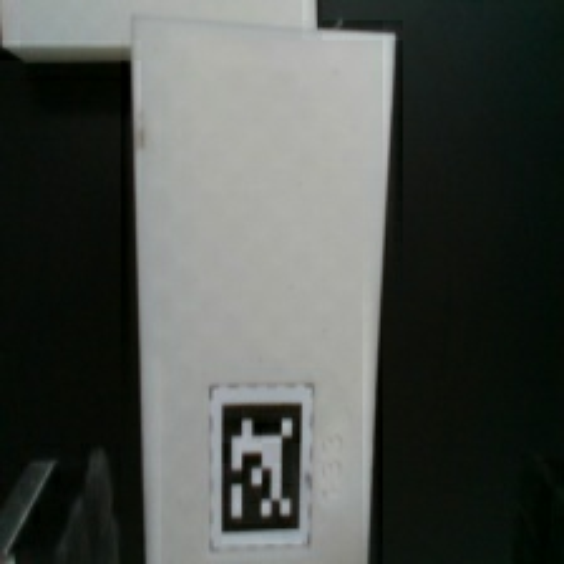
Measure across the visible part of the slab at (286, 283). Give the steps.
True size: about 5.5 cm
Edge pixels: (139, 283), (381, 283)
Size in pixels = 381 - 139 = 242 px
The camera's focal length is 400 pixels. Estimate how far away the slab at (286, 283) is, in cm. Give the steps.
Distance from the camera = focal length * true size / size in pixels = 400 * 5.5 / 242 = 9.1 cm
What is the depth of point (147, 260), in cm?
8.8
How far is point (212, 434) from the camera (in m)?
0.10
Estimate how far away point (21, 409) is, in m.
0.25
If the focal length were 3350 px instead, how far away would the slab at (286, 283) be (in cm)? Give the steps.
Distance from the camera = focal length * true size / size in pixels = 3350 * 5.5 / 242 = 76.1 cm
